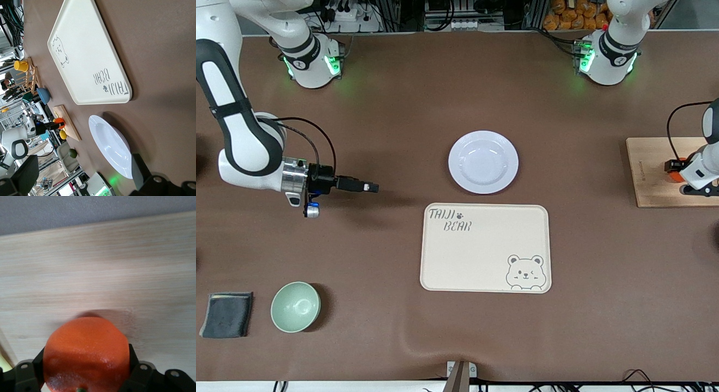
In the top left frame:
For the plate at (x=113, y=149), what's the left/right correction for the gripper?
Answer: Right: 3 inches
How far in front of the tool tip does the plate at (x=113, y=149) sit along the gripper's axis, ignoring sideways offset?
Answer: Approximately 14 inches
